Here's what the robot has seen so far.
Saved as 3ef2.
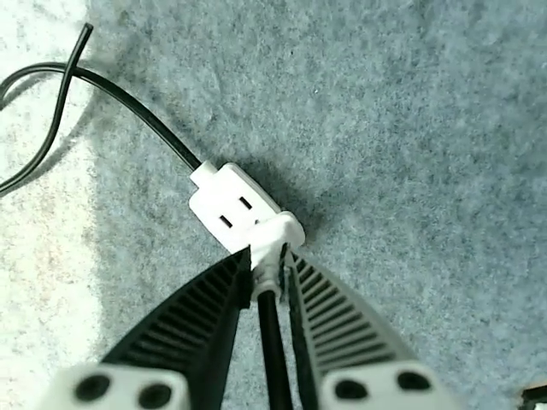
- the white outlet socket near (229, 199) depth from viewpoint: 168 millimeters
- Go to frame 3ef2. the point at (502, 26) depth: 151 millimeters
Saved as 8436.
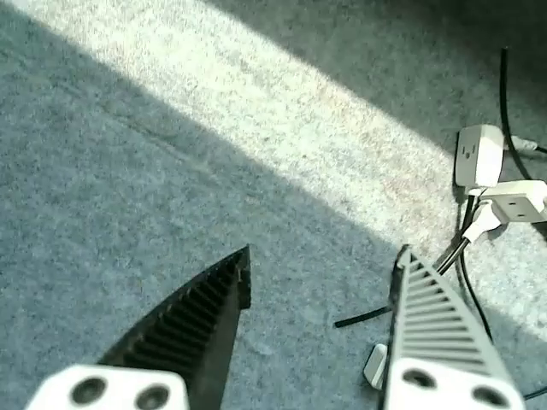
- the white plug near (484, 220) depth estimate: 303 millimeters
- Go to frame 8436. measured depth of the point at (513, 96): 325 millimeters
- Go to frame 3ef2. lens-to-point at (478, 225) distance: 179 millimeters
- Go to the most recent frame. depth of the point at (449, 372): 75 millimeters
